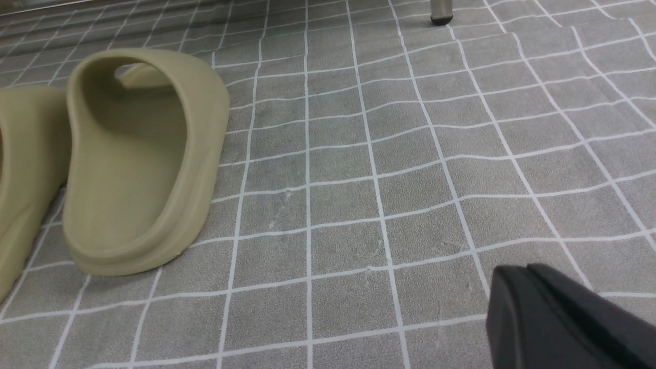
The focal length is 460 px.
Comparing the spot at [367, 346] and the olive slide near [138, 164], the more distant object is the olive slide near [138, 164].
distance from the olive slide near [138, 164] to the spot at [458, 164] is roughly 244 millimetres
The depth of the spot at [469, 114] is 371 millimetres.
